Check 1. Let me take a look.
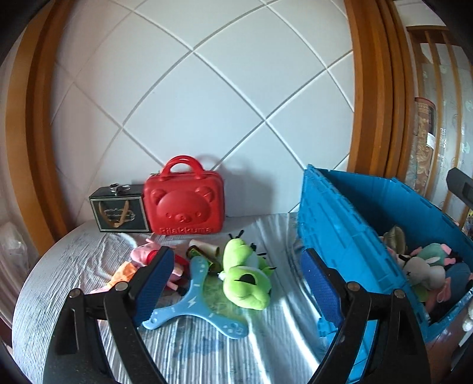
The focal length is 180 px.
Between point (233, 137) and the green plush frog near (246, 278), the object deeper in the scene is point (233, 137).
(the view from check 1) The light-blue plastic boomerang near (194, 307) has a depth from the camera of 15.1 inches.
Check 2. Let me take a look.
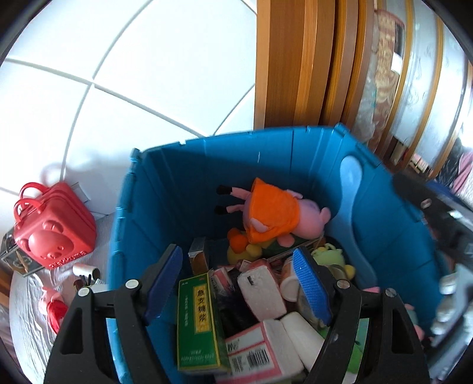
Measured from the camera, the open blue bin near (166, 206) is 12.1 inches away.
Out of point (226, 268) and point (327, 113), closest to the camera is point (226, 268).
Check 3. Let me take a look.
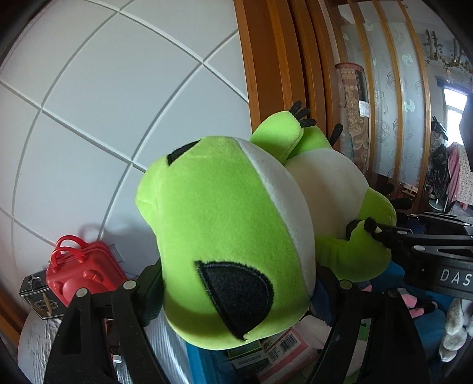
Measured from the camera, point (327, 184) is 5.3 inches away.
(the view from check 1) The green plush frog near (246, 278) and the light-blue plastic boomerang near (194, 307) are 6.1 inches apart.
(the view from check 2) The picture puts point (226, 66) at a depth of 16.2 inches.
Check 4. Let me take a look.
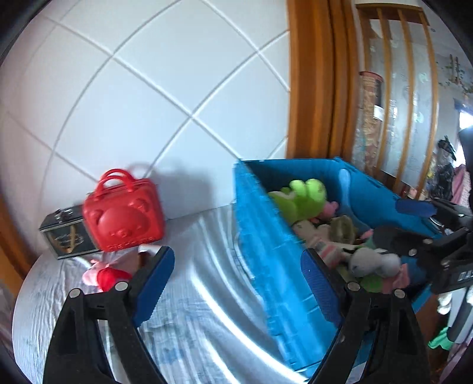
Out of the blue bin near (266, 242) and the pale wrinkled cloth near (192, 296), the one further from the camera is the pale wrinkled cloth.
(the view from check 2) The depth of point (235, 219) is 16.6 inches.
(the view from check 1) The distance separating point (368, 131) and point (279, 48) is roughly 21.6 inches.
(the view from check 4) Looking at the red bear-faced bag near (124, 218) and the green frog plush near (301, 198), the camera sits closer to the green frog plush.
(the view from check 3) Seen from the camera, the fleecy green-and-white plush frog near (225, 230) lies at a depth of 3.0 inches.
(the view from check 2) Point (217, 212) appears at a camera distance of 15.2 inches.
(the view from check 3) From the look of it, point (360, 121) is 31.6 inches from the camera.
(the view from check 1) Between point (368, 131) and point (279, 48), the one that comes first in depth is point (279, 48).
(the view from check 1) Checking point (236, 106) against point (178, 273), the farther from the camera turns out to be point (236, 106).
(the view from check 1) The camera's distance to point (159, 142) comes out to 25.8 inches.
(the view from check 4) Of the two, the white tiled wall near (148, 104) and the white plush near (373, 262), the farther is the white tiled wall.
